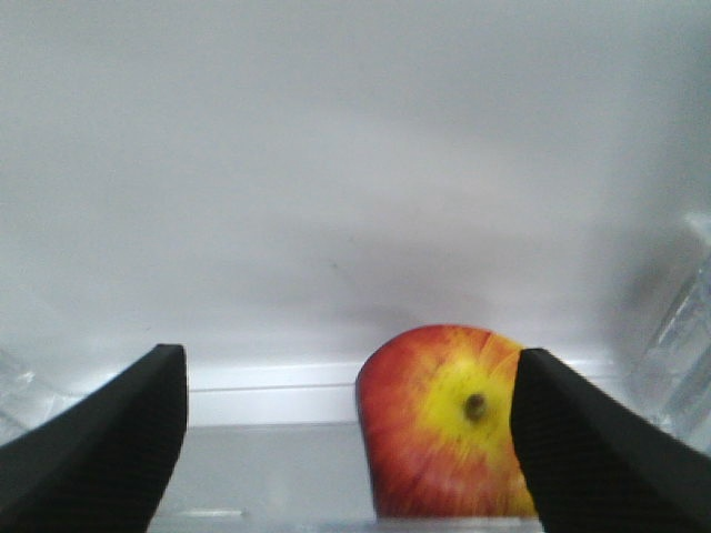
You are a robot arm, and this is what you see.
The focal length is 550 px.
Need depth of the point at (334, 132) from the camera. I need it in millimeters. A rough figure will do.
173 millimeters.
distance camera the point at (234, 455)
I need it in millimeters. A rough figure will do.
242 millimeters.
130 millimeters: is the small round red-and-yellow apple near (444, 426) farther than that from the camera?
Yes.
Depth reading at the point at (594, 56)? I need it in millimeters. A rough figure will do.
156 millimeters.
